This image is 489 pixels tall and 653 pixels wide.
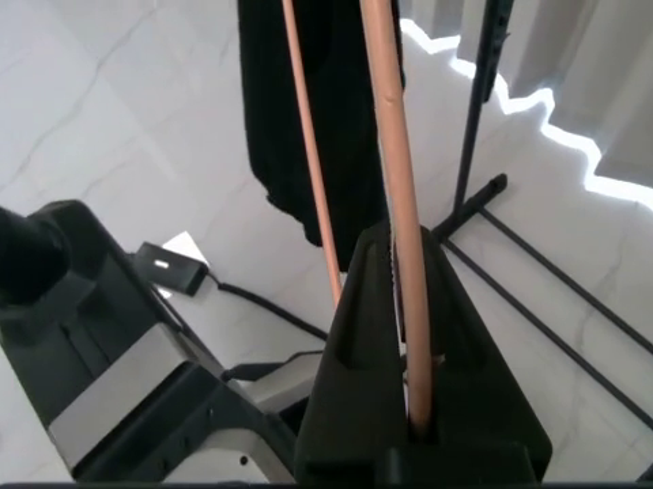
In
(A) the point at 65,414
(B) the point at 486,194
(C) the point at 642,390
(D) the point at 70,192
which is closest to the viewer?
(A) the point at 65,414

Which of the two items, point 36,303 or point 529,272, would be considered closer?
point 36,303

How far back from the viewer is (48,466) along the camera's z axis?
3.643 ft

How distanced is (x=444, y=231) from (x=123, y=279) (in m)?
0.86

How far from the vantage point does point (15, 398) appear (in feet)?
3.97

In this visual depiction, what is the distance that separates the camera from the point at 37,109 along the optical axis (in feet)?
5.47

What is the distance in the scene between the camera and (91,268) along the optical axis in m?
0.47

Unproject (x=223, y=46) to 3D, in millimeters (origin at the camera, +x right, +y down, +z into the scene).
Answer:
(-366, -711, 1594)

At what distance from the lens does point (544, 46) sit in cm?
110.7

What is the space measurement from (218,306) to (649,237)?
3.722 ft

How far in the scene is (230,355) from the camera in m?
1.14

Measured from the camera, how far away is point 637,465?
0.86m

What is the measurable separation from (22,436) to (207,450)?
1082 mm

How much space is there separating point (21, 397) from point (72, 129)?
89.5cm

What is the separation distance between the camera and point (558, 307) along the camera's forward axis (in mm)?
1031

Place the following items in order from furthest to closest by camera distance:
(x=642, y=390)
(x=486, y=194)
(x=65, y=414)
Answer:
1. (x=486, y=194)
2. (x=642, y=390)
3. (x=65, y=414)

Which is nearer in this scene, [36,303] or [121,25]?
[36,303]

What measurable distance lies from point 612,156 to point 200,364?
1.13 m

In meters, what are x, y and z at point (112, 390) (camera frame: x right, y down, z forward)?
(-0.192, 0.132, 0.405)

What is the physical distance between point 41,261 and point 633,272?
119.1 centimetres

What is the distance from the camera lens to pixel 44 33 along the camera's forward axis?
6.055 ft

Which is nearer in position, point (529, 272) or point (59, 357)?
point (59, 357)

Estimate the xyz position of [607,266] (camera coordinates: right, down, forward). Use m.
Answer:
(0.704, 0.056, 1.046)
